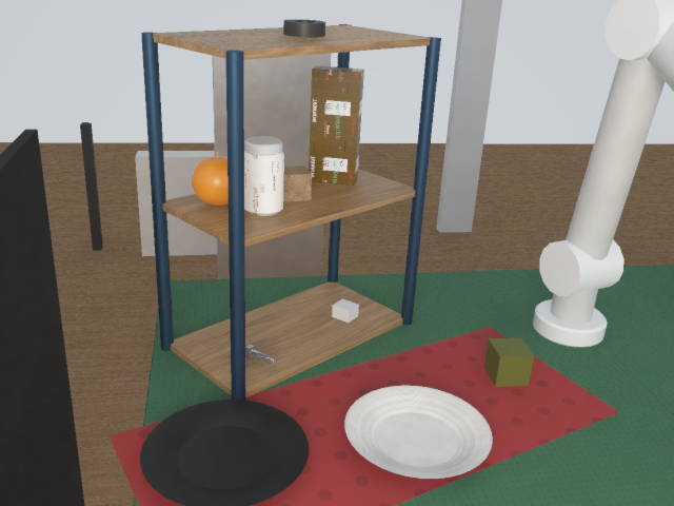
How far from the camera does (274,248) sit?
2.384 m

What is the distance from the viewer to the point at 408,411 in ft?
3.331

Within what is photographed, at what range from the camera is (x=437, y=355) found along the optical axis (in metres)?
1.171

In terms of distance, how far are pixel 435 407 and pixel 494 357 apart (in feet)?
0.472

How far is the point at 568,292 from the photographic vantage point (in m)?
1.187

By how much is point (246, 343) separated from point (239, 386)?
0.161 meters

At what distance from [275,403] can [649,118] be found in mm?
714

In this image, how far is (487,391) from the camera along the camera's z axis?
1.081 m

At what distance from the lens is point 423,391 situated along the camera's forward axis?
1039 mm

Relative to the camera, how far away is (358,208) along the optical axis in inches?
42.39

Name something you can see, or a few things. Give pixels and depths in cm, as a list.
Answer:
- box (335, 124): 113.7 cm
- cube (509, 362): 107.8 cm
- jar (263, 175): 98.7 cm

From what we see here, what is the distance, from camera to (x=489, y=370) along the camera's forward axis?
3.675 ft

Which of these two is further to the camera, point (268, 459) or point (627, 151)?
point (627, 151)

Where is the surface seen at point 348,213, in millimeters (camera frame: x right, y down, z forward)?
(17, -61, 1063)

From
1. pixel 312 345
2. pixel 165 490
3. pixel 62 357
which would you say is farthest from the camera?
pixel 62 357

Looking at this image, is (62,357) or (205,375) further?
(62,357)

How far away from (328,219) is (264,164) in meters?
0.129

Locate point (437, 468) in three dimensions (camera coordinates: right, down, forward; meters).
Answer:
(0.131, 0.280, 0.900)
